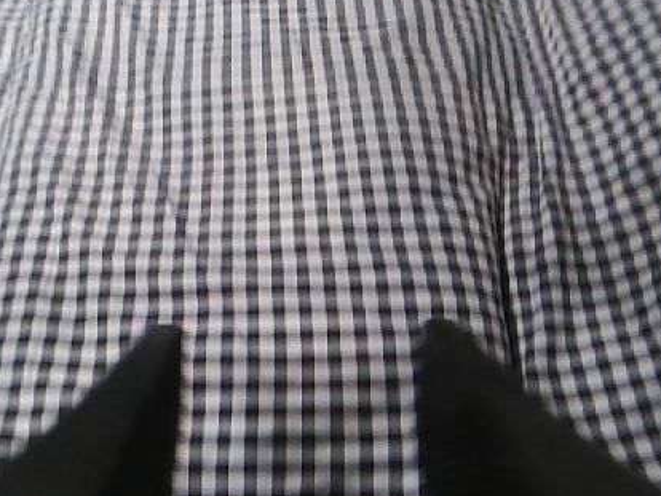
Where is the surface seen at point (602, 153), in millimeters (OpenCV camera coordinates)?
(237, -83, 697)

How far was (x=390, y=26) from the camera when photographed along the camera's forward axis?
0.747 metres

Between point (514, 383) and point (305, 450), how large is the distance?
453 millimetres

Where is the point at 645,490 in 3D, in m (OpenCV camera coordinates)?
(0.033, 0.025, 0.087)

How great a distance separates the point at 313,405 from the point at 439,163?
9.39 inches

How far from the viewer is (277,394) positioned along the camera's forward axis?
559 mm

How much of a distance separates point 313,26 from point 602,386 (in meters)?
0.414

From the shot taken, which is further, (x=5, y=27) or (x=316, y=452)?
(x=5, y=27)

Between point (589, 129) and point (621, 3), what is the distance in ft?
0.439

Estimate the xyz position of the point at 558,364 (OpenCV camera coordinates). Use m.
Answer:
(0.173, 0.088, 0.623)

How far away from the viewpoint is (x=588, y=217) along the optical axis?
0.679 meters

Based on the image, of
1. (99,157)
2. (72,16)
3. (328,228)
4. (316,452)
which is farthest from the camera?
(72,16)

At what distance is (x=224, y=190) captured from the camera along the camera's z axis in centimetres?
66.9

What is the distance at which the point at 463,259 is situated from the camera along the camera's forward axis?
0.627 meters

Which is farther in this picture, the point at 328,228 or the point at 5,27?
the point at 5,27

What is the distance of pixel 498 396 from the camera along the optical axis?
0.105 m

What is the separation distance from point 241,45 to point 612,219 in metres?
0.375

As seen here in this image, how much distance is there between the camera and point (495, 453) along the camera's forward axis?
9.5 cm

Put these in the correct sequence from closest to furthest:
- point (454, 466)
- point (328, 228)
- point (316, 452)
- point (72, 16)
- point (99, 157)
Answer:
1. point (454, 466)
2. point (316, 452)
3. point (328, 228)
4. point (99, 157)
5. point (72, 16)

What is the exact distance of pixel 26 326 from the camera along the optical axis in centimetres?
60.5

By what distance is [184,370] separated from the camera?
573mm

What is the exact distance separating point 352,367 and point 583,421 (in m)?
0.175

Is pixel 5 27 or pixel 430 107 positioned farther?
pixel 5 27
